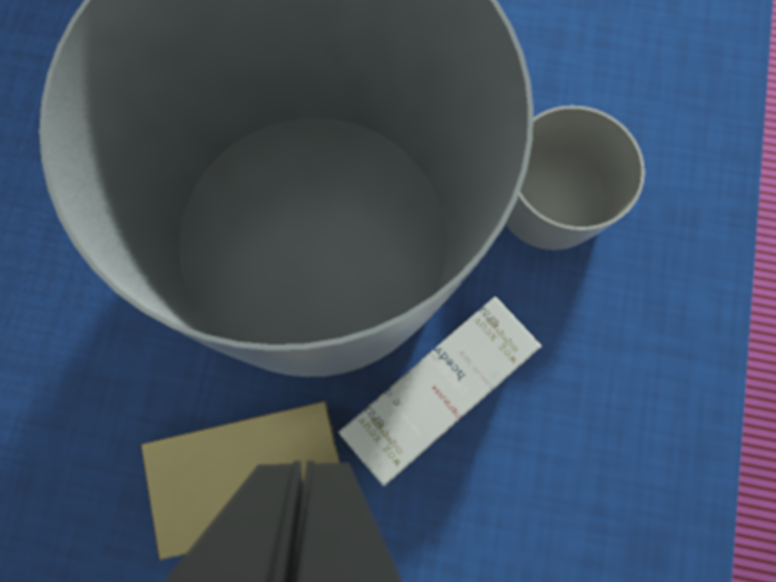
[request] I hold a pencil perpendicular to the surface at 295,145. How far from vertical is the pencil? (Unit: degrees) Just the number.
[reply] 0
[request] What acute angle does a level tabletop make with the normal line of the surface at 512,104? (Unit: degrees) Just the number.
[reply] 1
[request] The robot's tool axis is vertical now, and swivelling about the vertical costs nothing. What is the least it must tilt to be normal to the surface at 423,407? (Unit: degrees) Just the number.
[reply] 0
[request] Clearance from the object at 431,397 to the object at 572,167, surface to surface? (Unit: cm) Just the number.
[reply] 4.9
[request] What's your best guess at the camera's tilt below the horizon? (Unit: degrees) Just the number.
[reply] 76
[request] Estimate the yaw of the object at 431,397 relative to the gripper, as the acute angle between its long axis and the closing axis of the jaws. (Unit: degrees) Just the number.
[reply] 39
